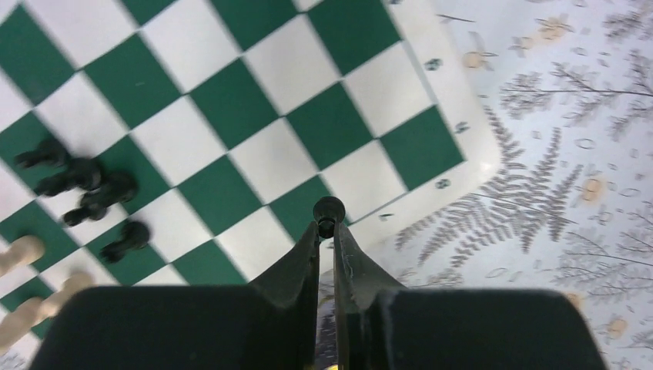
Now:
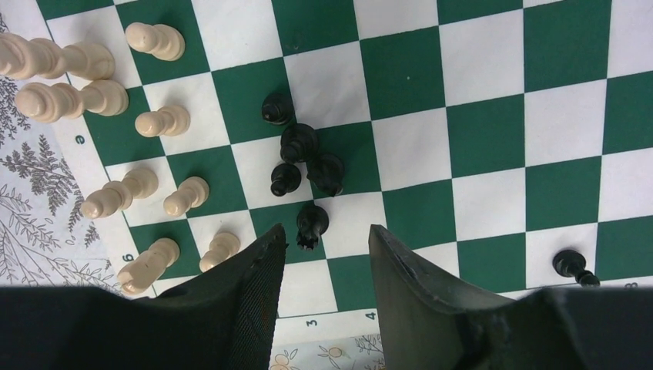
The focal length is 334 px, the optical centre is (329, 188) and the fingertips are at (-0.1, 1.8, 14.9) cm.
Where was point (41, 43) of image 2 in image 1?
out of view
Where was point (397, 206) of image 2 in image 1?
[197, 194]
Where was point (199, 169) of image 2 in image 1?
[25, 229]
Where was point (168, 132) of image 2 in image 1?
out of view
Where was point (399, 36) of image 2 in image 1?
[113, 52]
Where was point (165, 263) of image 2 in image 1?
[29, 321]
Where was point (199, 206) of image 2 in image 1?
[42, 259]
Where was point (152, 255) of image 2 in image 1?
[8, 316]
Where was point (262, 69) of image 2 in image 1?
[22, 127]
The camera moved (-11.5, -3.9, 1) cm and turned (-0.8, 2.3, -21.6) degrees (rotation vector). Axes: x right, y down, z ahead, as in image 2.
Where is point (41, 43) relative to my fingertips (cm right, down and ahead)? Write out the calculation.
Same point in image 1: out of view, so can't triangulate
Depth ~ 13.2 cm
Right of the camera = (x - centre x) * depth / focal length = (41 - 329) * 13.2 / 334 = -11.4 cm
Down from the camera = (y - centre y) * depth / focal length = (43 - 188) * 13.2 / 334 = -5.7 cm
From the fingertips = (right, down, depth) - fingertips = (-11.4, -5.7, 13.2) - (-0.1, 1.8, 14.9) = (-11.3, -7.5, -1.7) cm
Between the fingers? no
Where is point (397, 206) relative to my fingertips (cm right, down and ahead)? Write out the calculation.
Same point in image 1: (197, 194)
Lens distortion: small
Without the rotation = (197, 194) rotated by (0.8, -2.3, 21.6) degrees = (190, 137)
Parallax in x = 190 - 397 = -207 px
Pixels from centre = 190 - 329 = -139 px
Depth = (focal length * move right - pixels from centre * move ahead) / parallax = (334 * (-11.5) - (-139) * 1) / (-207) = (-3841 - (-139)) / (-207) = -3702 / (-207) = 17.9 cm
Right of the camera = (x - centre x) * depth / focal length = (397 - 329) * 17.9 / 334 = 3.6 cm
Down from the camera = (y - centre y) * depth / focal length = (206 - 188) * 17.9 / 334 = 1.0 cm
From the fingertips = (right, down, depth) - fingertips = (3.6, 1.0, 17.9) - (-0.1, 1.8, 14.9) = (3.7, -0.8, 3.0) cm
Between the fingers? no
